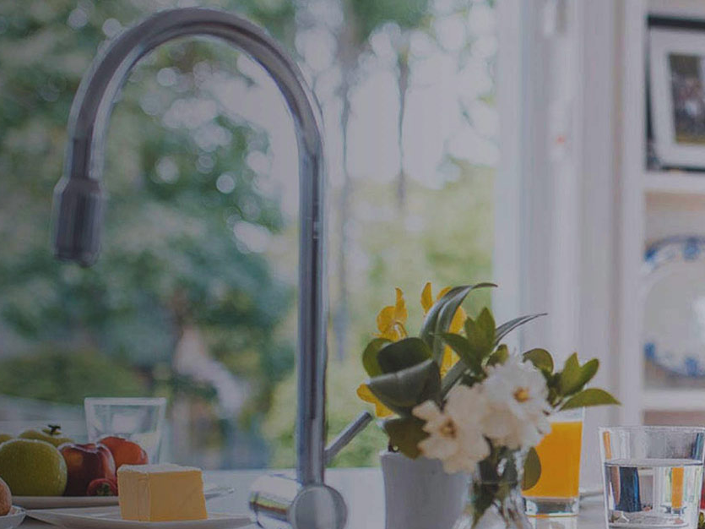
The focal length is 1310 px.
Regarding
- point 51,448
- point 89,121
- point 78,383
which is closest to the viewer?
point 89,121

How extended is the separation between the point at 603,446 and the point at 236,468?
2.11 meters

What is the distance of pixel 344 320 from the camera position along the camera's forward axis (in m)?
2.98

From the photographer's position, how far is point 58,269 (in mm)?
2840

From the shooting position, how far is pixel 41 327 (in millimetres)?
2817

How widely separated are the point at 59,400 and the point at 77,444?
165 cm

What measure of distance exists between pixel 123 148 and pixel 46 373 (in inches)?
20.3

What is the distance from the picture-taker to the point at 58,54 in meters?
2.85

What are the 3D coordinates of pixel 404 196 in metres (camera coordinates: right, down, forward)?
(0.12, -0.15, 2.96)

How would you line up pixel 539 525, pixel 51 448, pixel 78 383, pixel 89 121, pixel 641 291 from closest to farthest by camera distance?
pixel 89 121, pixel 539 525, pixel 51 448, pixel 641 291, pixel 78 383

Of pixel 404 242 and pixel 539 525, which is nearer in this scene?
pixel 539 525

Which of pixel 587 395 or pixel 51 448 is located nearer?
pixel 587 395

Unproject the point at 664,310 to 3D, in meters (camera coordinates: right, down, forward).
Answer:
(0.58, 0.09, 2.39)

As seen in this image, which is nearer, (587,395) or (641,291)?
(587,395)

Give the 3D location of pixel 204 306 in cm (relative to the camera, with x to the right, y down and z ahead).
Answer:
(-33, 9, 295)

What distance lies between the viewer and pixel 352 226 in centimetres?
293

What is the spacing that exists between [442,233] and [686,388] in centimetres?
83

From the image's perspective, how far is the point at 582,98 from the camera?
2335 mm

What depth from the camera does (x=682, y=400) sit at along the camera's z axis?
232 centimetres

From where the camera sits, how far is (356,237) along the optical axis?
2941 mm

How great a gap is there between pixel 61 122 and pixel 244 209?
1.42 ft

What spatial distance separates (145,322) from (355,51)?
761 millimetres

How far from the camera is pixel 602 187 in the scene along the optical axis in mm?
2320
